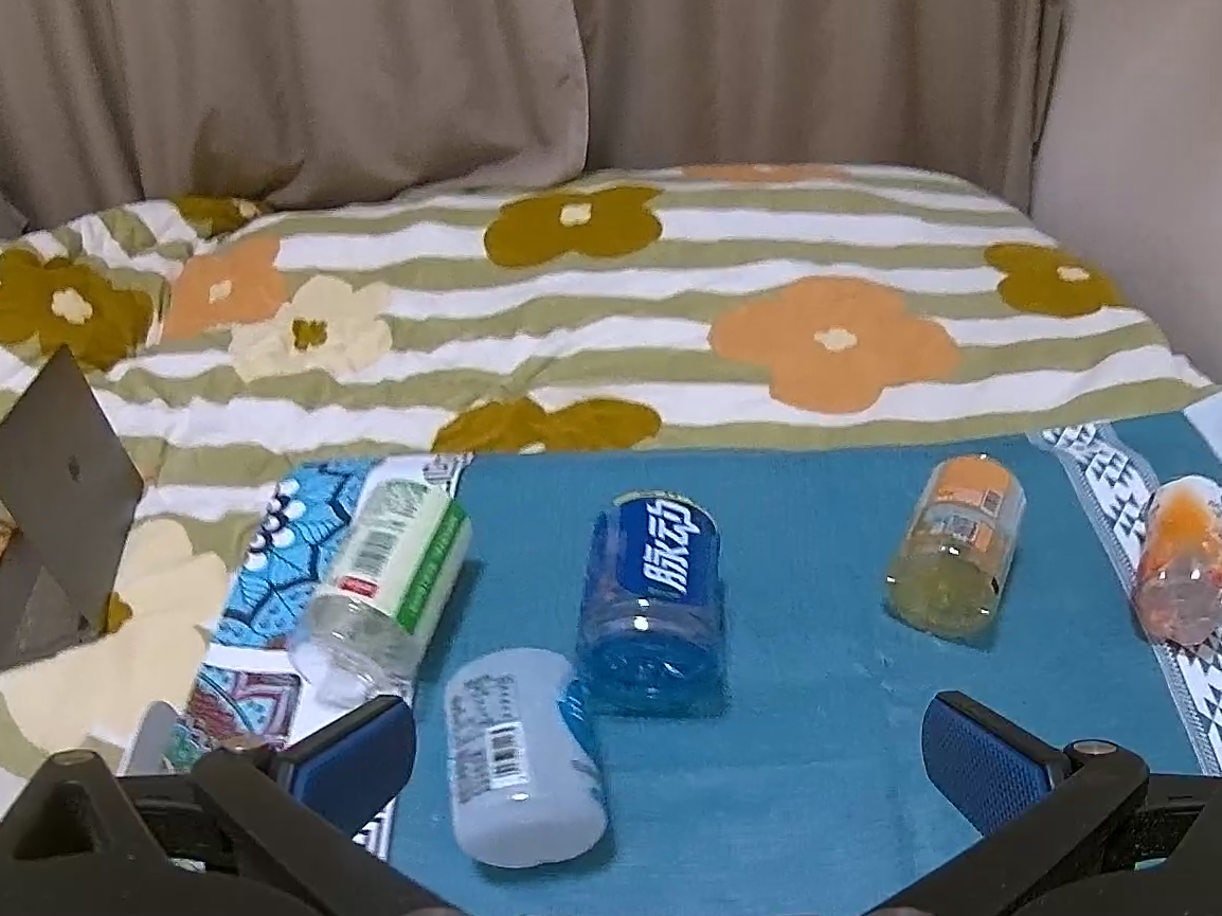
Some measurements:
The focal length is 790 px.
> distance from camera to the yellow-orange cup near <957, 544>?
13.6 in
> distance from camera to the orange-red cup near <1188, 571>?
13.2 in
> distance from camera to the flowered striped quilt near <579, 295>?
37.8 in
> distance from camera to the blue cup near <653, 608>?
12.8 in
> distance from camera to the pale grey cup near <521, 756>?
10.9 in
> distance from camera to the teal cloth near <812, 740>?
13.4 in
